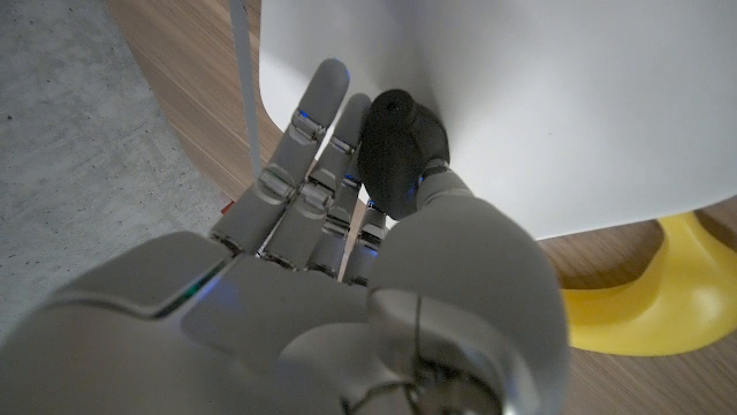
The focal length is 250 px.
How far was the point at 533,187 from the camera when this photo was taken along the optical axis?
14.0 cm

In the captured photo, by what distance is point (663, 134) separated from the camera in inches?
3.80

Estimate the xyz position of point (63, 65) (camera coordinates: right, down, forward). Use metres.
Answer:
(-0.374, -0.171, 0.319)

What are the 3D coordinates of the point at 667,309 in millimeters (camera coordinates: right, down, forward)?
(149, 43, 125)

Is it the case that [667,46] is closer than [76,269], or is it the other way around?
[667,46]

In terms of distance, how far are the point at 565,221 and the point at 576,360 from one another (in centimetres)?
20.3

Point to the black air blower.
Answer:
(399,152)

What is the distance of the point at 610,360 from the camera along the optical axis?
0.224 m

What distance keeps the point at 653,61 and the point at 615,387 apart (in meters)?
0.298

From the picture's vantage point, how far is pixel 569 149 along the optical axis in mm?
118

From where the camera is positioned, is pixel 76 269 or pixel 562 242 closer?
pixel 562 242

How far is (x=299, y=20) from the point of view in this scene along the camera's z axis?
15.9 centimetres

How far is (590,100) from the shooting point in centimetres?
10.3

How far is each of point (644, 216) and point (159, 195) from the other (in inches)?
32.19

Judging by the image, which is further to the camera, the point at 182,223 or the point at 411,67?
the point at 182,223

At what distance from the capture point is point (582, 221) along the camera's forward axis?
133 millimetres

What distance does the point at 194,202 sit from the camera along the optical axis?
79.2 cm

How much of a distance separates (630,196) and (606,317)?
0.265 ft
